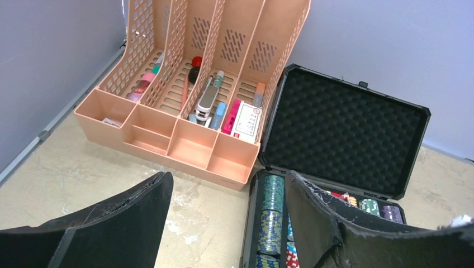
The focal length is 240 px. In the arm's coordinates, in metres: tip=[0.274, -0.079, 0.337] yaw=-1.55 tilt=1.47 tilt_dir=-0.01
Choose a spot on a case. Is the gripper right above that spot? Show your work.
Case: at (344, 131)
Where the gripper would land: (186, 261)
Error right in the image ≈ 0.291 m
Error up in the image ≈ 0.241 m
Image right, in the arm's axes = (cos(yaw), sin(yaw)) = (cos(-1.55), sin(-1.55)) = (0.021, -1.000)
Image up, in the arm's axes = (-sin(yaw), cos(yaw)) = (1.000, 0.021)
Move = error right · image right + error up · image up = 0.291 · (0.021, -1.000) + 0.241 · (1.000, 0.021) = (0.247, -0.286) m
New position = tip + move = (0.274, -0.079) + (0.247, -0.286) = (0.521, -0.365) m
Distance to move = √(0.247² + (-0.286)²) = 0.378 m
Lined up (within 0.02 m)? 0.378 ≥ 0.02, so no
